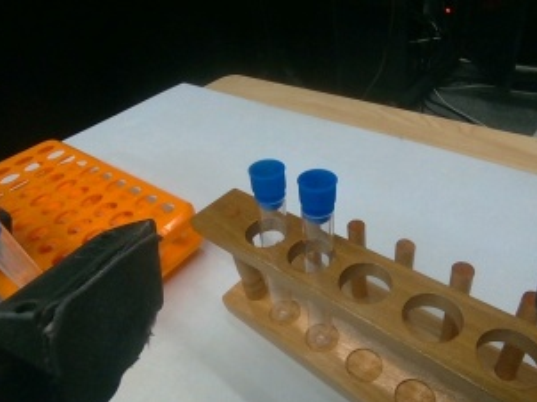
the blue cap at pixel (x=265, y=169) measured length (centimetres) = 2.2
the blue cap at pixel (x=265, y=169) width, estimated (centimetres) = 1.5
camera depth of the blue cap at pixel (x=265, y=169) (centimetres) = 17.0
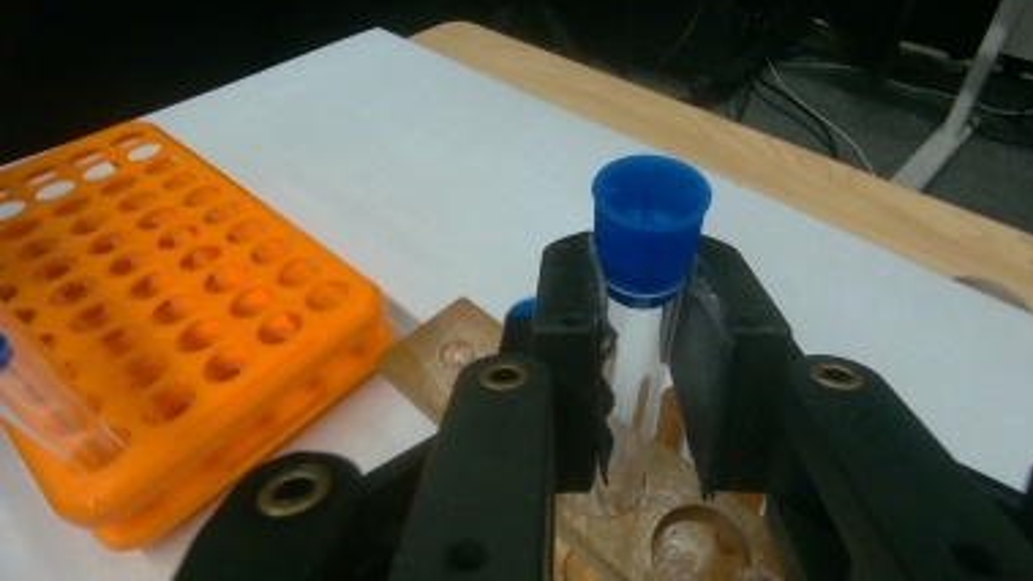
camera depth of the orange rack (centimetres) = 24.1
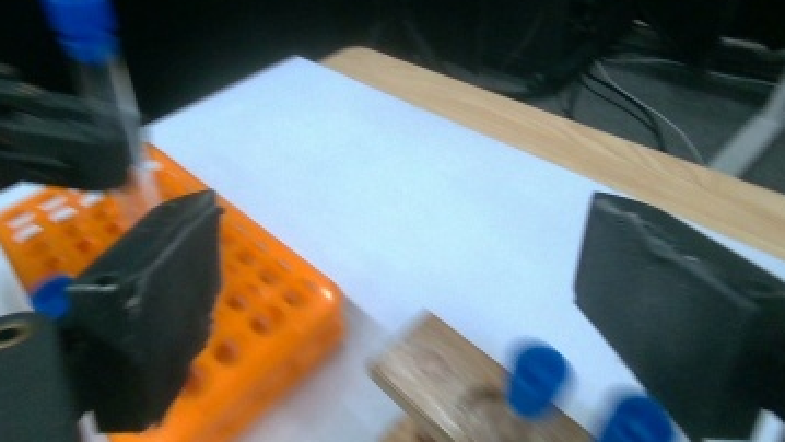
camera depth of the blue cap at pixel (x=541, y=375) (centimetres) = 12.8
